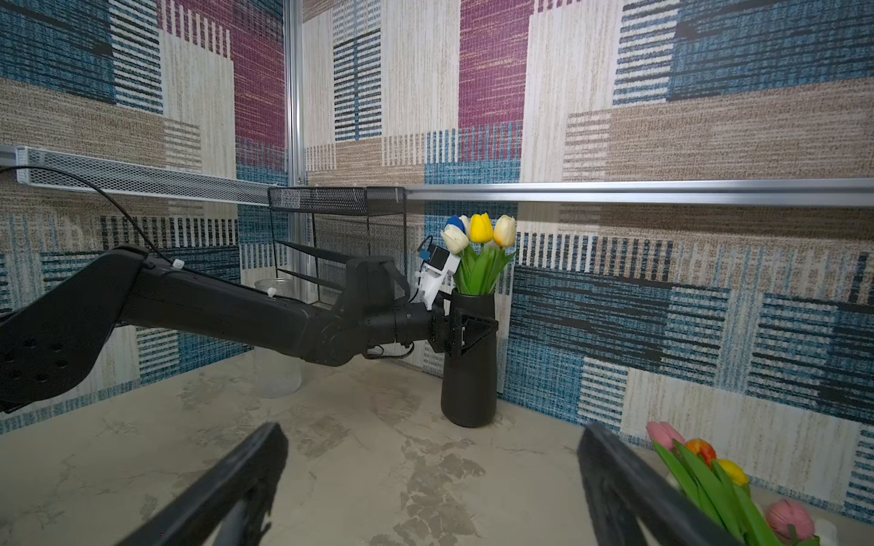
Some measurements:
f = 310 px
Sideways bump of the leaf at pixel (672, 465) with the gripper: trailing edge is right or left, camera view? left
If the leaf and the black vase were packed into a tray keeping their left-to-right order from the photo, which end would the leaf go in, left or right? right
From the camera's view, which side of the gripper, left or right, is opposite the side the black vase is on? left
